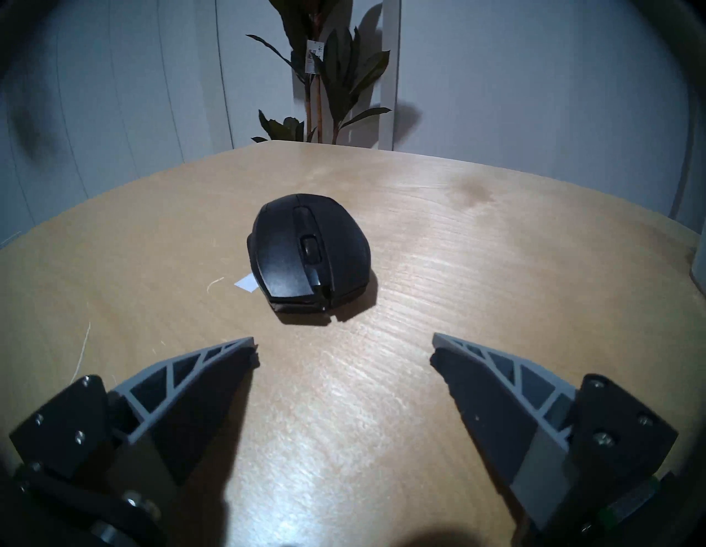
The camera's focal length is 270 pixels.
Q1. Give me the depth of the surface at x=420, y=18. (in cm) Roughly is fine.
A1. Roughly 101 centimetres from the viewpoint.

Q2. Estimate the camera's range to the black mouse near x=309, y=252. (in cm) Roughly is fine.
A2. About 13 centimetres from the camera.

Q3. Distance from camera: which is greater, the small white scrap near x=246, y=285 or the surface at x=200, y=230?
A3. That would be the surface at x=200, y=230.

